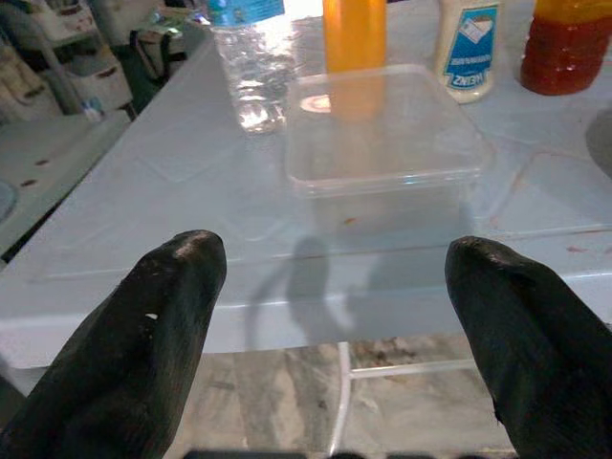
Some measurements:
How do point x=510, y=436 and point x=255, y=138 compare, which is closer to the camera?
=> Point x=510, y=436
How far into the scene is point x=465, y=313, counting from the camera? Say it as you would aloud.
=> Nine centimetres
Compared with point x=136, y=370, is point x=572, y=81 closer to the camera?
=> No
